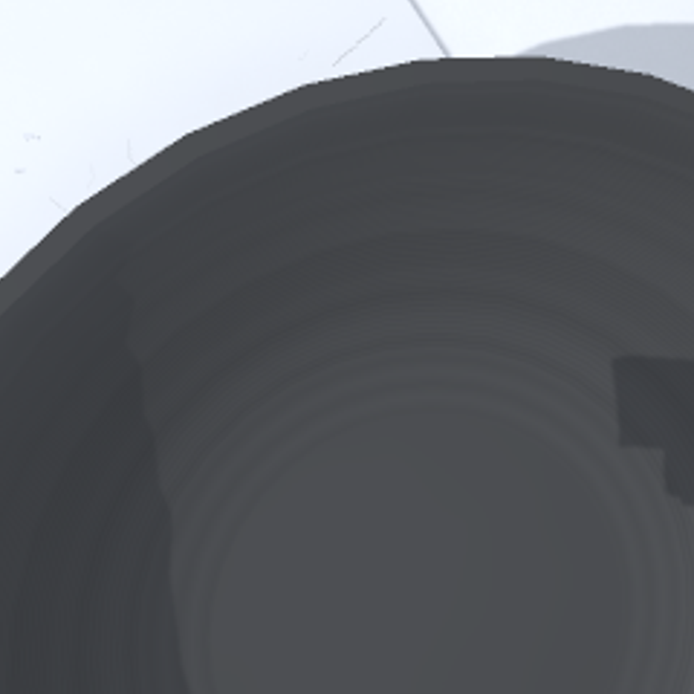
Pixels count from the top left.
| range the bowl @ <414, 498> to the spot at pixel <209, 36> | 8 cm |
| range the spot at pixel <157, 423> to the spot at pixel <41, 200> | 4 cm |
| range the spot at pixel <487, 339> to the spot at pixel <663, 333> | 3 cm |
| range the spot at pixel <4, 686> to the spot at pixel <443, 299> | 9 cm |
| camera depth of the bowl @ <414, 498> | 21 cm |
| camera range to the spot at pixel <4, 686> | 18 cm |
